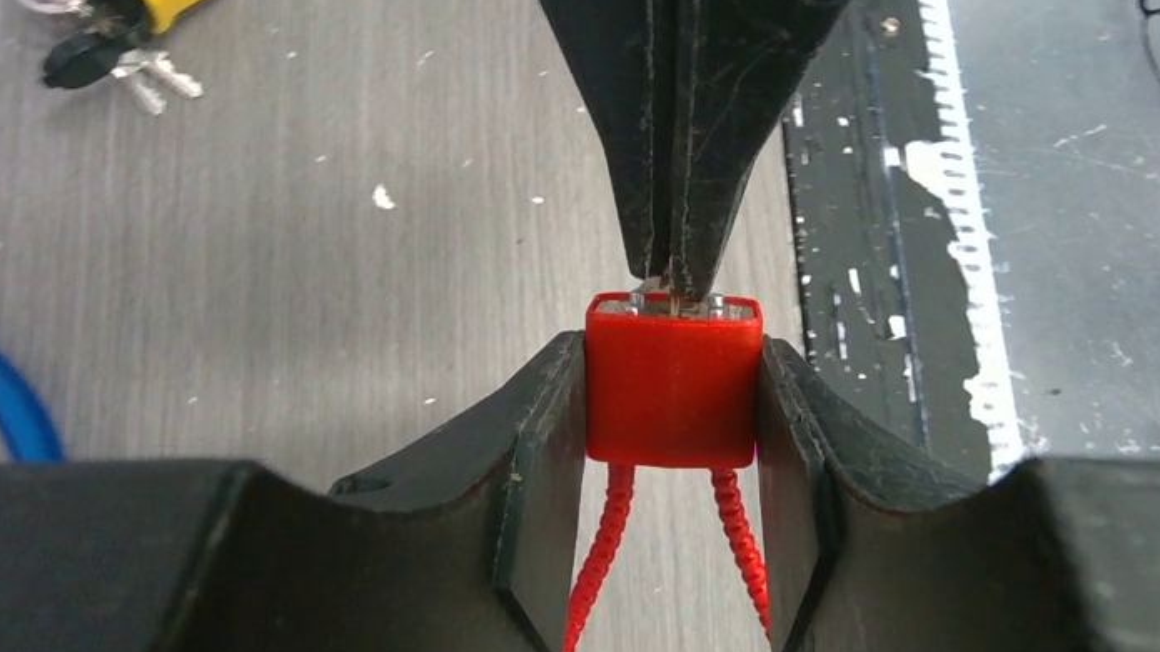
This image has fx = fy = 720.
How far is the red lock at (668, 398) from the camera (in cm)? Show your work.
Actual span ≈ 3.1 cm
Edge pixels: (664, 465), (675, 304)
Span in the image = √((675 − 664)² + (465 − 304)²) = 161 px
Depth = focal length × actual span ÷ span in the image = 720 × 3.1 ÷ 161 = 13.9 cm
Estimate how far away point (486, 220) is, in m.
0.30
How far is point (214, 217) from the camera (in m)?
0.26
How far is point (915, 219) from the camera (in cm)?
39.7
